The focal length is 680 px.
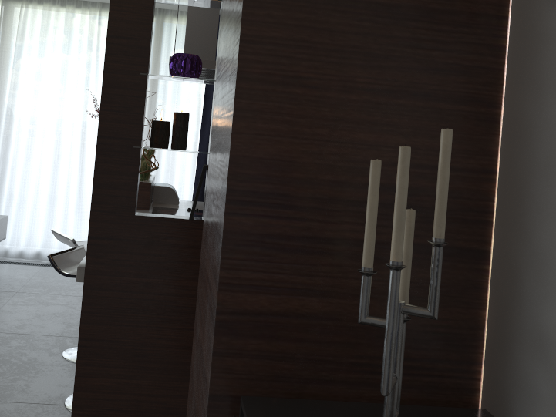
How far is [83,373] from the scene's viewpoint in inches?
108

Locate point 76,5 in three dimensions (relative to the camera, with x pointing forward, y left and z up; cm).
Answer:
(639, 197, 198)

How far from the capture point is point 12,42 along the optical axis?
6334 mm

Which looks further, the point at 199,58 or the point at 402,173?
the point at 199,58

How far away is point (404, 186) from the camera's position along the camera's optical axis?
2.68ft

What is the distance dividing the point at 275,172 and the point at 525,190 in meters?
0.37

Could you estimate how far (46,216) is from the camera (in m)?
6.54

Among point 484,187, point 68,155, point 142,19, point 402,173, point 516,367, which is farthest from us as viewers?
point 68,155

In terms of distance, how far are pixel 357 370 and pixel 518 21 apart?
0.61 m

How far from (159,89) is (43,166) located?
4.42ft

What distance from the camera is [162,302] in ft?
9.06

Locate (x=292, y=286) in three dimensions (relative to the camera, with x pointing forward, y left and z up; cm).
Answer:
(109, -2, -12)

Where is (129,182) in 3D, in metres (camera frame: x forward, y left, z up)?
(2.69, 0.59, 0.10)

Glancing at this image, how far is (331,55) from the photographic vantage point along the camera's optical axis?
3.49ft

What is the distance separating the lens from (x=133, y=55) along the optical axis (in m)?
2.64

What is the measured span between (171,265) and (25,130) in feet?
14.2

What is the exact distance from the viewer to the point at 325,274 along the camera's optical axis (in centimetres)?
110

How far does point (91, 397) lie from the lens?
9.04 ft

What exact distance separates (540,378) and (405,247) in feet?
0.88

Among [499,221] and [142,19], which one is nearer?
[499,221]

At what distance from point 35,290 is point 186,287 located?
3097mm

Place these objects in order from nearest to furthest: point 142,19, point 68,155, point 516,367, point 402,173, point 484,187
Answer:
point 402,173 → point 516,367 → point 484,187 → point 142,19 → point 68,155

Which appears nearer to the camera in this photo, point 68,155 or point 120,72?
point 120,72
